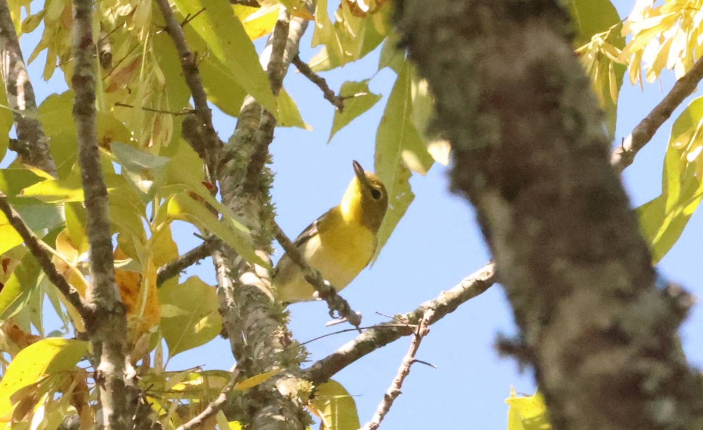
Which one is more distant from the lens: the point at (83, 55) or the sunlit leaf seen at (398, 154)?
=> sunlit leaf seen at (398, 154)
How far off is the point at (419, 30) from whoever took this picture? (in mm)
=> 446
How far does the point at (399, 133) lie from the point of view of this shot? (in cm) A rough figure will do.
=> 68
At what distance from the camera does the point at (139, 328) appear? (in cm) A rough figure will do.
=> 58
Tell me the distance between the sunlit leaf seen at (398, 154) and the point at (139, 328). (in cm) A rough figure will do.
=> 20
